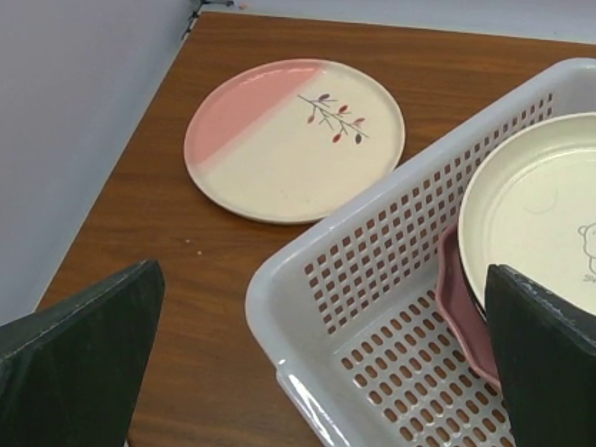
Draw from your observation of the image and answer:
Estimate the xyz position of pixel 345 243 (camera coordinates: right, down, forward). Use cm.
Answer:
(3.2, 1.3, 37.0)

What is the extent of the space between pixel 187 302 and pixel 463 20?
17.32 inches

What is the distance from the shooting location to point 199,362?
429 mm

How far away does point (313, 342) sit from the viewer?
15.38 inches

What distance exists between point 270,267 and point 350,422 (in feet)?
0.331

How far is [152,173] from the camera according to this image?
54.0cm

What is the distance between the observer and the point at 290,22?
0.649 metres

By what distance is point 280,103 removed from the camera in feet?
1.842

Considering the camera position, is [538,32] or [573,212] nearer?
[573,212]

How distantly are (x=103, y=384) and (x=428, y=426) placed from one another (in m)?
0.306

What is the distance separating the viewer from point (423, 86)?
0.565 m

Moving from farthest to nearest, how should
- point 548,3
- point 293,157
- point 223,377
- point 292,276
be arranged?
point 548,3
point 293,157
point 223,377
point 292,276

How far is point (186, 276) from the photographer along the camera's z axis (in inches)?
18.61

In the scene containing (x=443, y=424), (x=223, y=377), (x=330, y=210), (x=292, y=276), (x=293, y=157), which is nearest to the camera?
(x=292, y=276)

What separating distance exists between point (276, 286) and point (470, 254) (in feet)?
0.399

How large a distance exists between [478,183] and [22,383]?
0.324 m

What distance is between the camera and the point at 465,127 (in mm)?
389

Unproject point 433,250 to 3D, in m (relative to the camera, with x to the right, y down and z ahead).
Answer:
(0.106, 0.021, 0.428)

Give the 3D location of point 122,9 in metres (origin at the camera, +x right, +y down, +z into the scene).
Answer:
(-0.183, -0.224, 0.585)

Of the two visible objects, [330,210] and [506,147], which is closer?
[506,147]

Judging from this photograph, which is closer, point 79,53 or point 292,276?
point 292,276

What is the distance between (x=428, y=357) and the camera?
406 mm

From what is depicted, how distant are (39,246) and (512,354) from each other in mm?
473
